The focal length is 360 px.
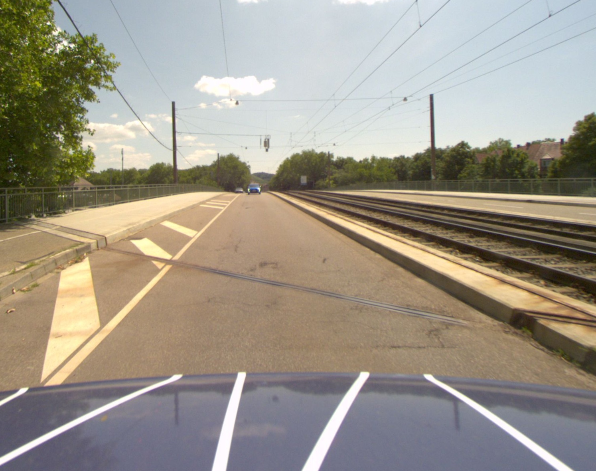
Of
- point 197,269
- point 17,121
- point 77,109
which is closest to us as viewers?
point 197,269

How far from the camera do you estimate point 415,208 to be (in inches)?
656

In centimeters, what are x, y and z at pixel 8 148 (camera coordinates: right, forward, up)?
(-958, 1045, 281)

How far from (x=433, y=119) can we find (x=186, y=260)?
140ft

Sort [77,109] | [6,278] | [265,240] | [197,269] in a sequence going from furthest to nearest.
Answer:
[77,109] > [265,240] > [197,269] > [6,278]

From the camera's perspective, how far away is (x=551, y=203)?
69.7 feet

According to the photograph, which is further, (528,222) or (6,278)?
(528,222)

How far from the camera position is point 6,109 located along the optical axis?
9.83 m

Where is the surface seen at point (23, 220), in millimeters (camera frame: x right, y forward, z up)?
(-11603, 13734, 543)

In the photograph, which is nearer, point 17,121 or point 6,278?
point 6,278

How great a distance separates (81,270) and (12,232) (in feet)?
17.2

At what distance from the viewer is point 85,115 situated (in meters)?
13.3

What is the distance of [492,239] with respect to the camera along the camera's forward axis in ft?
29.8

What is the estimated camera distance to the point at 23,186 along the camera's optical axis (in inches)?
495

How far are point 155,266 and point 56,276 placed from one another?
185 cm

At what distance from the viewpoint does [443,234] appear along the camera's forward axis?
10.1 metres

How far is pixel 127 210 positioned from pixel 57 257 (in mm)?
12368

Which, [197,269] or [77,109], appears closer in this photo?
[197,269]

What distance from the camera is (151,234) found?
11879mm

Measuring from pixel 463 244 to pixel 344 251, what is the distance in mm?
2553

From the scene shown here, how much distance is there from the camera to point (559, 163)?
7139 cm

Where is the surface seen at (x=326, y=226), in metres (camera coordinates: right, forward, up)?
(0.82, 12.35, 0.32)

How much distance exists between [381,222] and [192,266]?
21.3 feet
